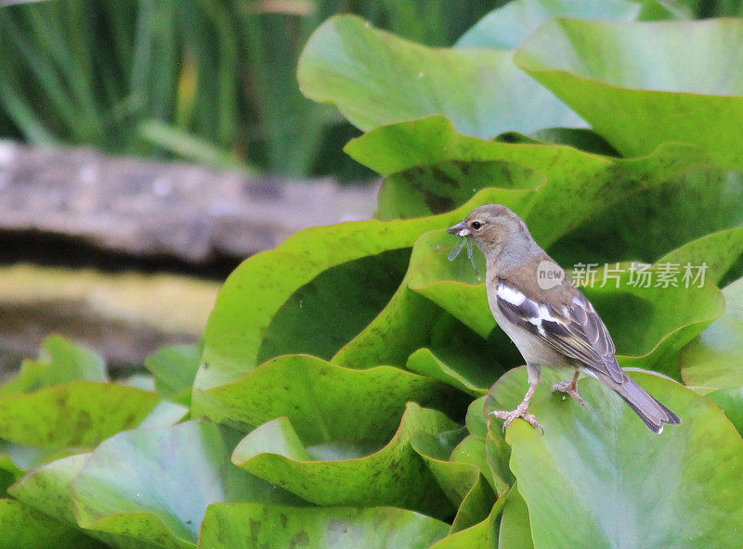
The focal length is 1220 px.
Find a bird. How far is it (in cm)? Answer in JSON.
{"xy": [547, 315], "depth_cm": 58.7}
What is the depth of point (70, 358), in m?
0.78
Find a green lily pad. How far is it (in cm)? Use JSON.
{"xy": [557, 189], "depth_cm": 59.1}
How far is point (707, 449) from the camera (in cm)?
49.3
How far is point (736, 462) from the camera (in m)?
0.49
